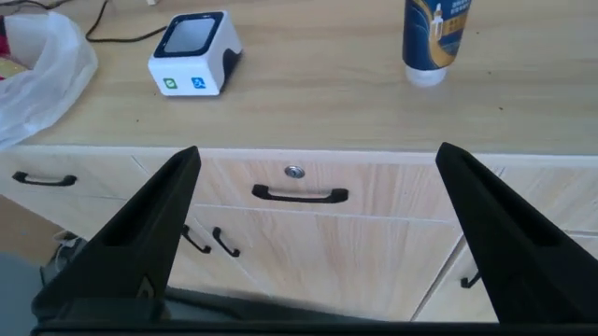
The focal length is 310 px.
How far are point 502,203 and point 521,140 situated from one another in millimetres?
285

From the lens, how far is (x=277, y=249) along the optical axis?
2.081ft

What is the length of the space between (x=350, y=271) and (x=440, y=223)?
28.3 cm

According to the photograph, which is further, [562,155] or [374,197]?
[374,197]

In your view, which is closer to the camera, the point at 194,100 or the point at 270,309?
the point at 194,100

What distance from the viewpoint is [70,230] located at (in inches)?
31.92

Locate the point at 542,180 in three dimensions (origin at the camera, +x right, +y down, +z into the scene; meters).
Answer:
(0.274, 0.014, 0.343)

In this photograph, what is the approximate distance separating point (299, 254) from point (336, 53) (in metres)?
0.396

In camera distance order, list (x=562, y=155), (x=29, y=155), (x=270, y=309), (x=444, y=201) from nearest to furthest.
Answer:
(x=562, y=155)
(x=444, y=201)
(x=29, y=155)
(x=270, y=309)

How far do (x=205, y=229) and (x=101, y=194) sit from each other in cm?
19.9

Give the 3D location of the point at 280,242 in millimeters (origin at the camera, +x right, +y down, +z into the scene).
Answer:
(-35, 144, 596)

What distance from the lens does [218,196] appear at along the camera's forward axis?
48.1 centimetres

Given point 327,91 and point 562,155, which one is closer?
point 562,155

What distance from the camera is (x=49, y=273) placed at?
147.4cm

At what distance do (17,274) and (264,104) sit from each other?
186.1cm

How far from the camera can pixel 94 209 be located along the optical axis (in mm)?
640

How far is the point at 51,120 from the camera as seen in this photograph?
1.523ft

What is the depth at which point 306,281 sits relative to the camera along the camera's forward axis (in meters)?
0.795

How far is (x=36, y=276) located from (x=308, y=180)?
177.6 cm

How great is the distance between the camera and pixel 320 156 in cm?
35.9

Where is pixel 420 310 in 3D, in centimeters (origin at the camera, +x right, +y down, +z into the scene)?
(32.9, 38.3, 82.3)

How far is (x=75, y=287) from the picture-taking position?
66 mm

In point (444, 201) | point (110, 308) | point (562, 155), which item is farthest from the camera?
point (444, 201)
